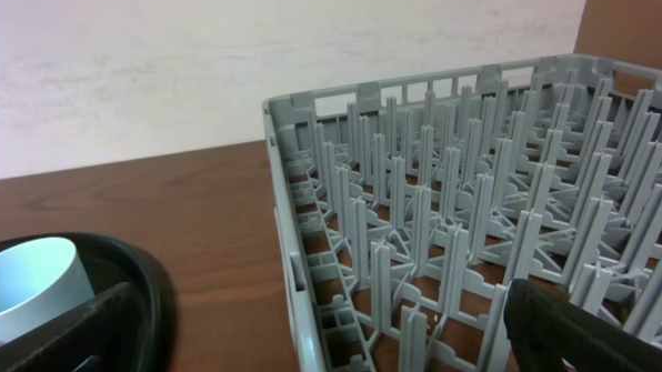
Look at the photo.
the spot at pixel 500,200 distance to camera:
14.2 inches
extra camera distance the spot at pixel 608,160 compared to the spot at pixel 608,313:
1.9 inches
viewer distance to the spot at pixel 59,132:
21.5 inches
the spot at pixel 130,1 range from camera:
18.7 inches
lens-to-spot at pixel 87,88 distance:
20.5 inches
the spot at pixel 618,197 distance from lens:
14.6 inches
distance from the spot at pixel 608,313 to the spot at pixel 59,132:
27.7 inches
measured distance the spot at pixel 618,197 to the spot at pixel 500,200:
4.9 inches
